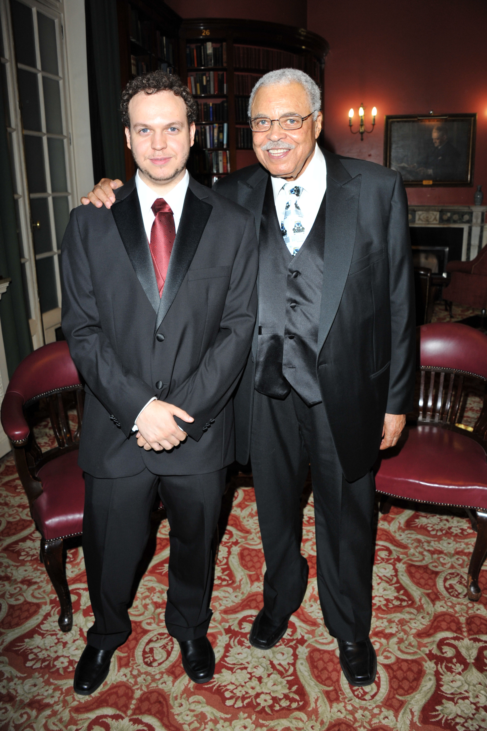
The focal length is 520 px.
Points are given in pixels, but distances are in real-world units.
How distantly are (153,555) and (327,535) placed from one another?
1003 millimetres

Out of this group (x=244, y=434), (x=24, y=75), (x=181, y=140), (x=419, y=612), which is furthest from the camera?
(x=24, y=75)

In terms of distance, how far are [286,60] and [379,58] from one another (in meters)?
1.77

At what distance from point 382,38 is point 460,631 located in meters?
8.87

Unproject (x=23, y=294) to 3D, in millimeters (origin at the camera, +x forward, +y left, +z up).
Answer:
(3588, 1503, 485)

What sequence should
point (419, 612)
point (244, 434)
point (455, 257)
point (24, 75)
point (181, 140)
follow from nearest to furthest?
point (181, 140) < point (244, 434) < point (419, 612) < point (24, 75) < point (455, 257)

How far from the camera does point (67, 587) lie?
1.91 m

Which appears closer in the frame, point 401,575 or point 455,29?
point 401,575

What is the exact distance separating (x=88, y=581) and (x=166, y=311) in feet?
2.97

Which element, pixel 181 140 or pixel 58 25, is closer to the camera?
pixel 181 140

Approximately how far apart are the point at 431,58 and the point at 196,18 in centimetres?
392

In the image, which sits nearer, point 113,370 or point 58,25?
point 113,370

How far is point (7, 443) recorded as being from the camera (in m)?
3.36

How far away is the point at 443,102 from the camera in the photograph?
27.3ft

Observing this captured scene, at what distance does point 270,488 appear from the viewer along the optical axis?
1.72 meters

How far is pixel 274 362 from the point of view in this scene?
157 centimetres

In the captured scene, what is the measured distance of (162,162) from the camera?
1.40m

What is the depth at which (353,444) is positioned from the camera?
1.56 metres

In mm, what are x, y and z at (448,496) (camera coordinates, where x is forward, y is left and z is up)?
(2004, -785, -503)

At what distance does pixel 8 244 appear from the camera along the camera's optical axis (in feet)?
11.3

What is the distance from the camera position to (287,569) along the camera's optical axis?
5.99 feet

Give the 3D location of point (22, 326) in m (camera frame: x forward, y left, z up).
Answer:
(3.57, 1.51, 0.27)

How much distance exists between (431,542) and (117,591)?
4.93ft
